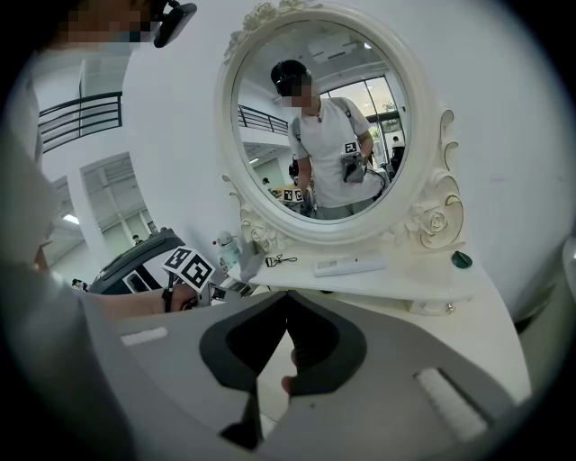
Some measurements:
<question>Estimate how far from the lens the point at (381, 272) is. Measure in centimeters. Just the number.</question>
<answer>27.1</answer>
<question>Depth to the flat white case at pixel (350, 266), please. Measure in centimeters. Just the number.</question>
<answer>30.4</answer>
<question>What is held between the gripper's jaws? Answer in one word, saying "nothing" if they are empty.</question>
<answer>Nothing</answer>
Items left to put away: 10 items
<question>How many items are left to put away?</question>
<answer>10 items</answer>
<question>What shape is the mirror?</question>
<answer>The mirror is oval.</answer>
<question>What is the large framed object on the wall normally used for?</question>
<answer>Looking at your reflection</answer>
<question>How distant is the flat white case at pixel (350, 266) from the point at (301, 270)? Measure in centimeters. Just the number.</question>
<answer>13.7</answer>
